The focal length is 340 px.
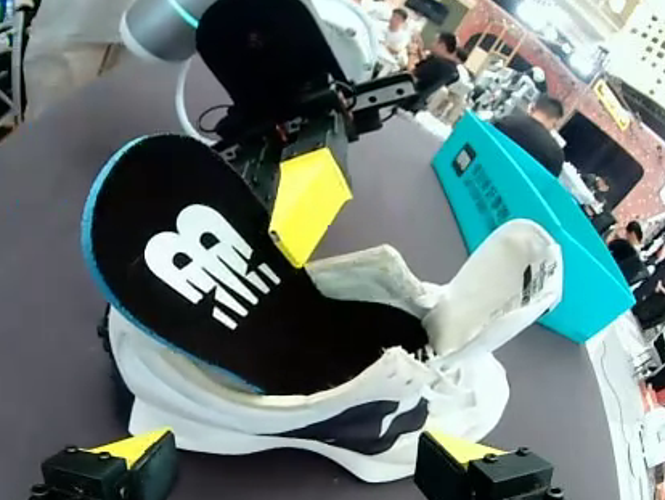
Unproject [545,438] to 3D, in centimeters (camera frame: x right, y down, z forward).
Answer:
(25.7, 20.1, 29.3)

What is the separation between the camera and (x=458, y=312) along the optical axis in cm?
17.3

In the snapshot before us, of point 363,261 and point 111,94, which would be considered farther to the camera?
point 111,94

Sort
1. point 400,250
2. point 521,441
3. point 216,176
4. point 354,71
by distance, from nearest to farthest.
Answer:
point 216,176
point 354,71
point 521,441
point 400,250

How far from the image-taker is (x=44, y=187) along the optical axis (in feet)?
0.778

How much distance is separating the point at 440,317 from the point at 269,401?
10.4cm

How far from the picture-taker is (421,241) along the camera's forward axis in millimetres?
427

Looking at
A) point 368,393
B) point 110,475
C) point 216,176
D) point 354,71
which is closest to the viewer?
point 110,475

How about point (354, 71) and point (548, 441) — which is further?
point (548, 441)

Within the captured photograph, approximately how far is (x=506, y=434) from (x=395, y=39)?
11.611 feet

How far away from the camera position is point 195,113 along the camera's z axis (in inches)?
16.94

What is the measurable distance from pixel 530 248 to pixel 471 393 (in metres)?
0.092

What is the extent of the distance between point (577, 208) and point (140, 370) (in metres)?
0.781

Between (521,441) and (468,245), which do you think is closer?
(521,441)

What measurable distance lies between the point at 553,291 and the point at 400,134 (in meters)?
0.665

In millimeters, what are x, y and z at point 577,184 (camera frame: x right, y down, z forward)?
(2193, -699, 2430)

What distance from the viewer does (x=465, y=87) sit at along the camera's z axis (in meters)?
4.133

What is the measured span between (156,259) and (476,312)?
153 mm

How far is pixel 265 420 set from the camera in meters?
0.125

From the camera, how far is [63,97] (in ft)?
1.161

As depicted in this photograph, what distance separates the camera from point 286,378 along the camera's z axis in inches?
4.82

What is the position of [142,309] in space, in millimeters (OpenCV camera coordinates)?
(-46, 13, 71)

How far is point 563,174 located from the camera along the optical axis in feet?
7.870
